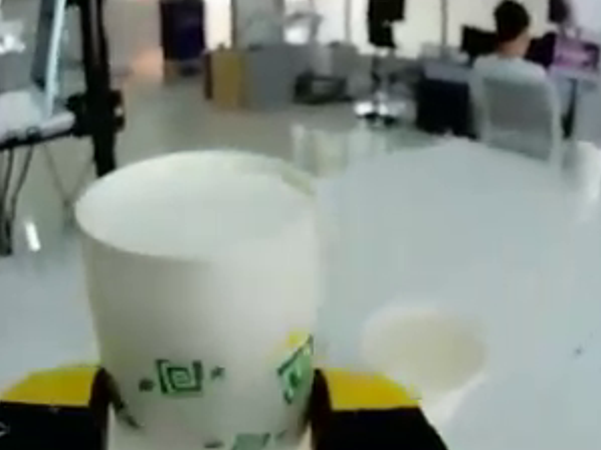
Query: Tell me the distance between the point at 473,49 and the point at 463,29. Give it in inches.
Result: 12.5 inches
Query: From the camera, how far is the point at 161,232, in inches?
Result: 3.1 inches
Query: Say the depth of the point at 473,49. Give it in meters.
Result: 4.261 meters
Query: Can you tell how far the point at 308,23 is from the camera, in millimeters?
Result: 5146 millimeters
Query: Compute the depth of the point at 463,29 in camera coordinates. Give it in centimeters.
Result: 436.5 centimeters
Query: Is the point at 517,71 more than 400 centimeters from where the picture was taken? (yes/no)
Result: No
